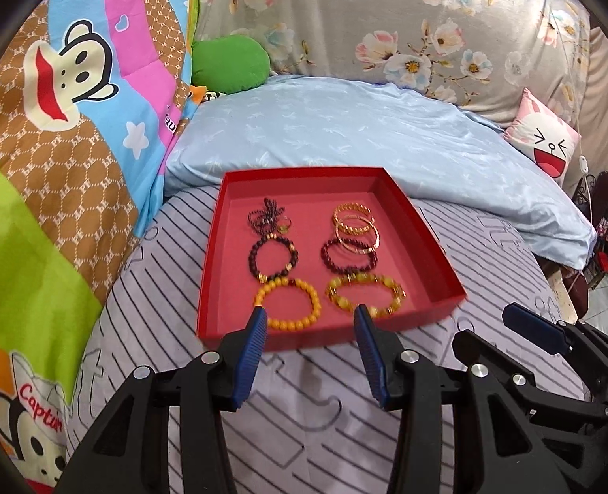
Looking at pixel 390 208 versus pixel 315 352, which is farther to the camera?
pixel 390 208

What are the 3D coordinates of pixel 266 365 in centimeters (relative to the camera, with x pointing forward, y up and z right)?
(19.7, -10.6, -3.4)

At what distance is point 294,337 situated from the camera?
18.1 cm

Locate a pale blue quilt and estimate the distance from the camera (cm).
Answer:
(347, 129), 49.0 cm

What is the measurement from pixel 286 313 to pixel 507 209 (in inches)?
18.80

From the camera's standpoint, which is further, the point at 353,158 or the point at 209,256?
the point at 353,158

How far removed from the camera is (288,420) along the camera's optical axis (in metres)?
0.16

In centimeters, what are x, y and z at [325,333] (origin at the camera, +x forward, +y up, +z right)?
(18.2, -6.8, 1.7)

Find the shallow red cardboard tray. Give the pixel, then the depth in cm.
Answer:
(424, 236), 26.1 cm

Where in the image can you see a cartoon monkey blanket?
(71,109)

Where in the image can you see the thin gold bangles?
[356, 227]

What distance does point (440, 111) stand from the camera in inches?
30.07

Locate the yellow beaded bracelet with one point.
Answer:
(288, 305)

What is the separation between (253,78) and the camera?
75.4 cm

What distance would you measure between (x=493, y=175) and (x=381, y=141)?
0.30m

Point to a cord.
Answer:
(584,163)

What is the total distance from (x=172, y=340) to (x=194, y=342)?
25 mm

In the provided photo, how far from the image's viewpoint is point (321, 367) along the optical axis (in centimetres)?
19.7

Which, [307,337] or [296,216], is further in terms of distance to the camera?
[296,216]

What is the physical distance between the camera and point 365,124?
0.52 metres

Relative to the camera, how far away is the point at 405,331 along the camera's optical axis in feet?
0.72

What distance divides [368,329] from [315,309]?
0.14 meters

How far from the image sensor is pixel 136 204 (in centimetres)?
29.7
